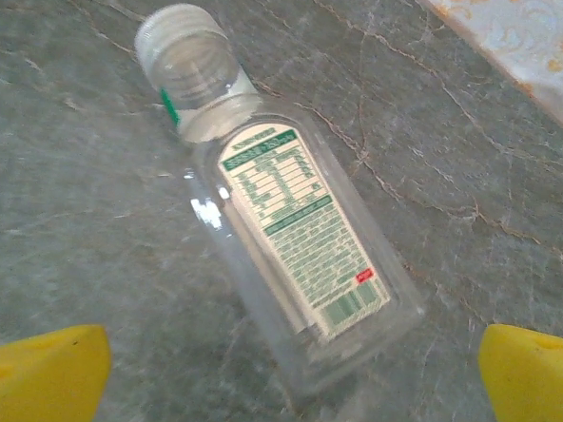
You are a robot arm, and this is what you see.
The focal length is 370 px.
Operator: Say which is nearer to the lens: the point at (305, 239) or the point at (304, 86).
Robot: the point at (305, 239)
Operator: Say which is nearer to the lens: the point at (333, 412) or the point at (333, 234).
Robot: the point at (333, 234)
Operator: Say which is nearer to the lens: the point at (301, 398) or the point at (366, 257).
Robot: the point at (366, 257)
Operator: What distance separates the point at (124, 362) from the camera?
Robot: 16.7 cm
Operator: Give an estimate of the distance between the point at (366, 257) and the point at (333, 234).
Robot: 1.4 cm
